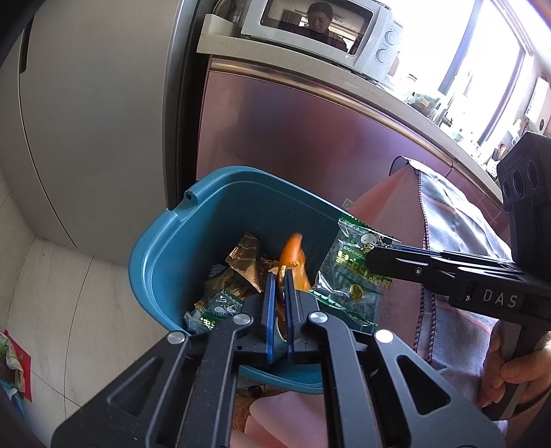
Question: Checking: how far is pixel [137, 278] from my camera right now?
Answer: 12.1 cm.

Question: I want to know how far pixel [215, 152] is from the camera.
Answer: 47.0 cm.

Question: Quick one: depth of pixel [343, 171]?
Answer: 51.3 cm.

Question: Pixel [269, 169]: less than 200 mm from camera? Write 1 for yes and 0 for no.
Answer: 0

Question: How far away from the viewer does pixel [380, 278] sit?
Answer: 13.4 cm.

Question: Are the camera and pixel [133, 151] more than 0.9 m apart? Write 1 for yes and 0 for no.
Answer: 0

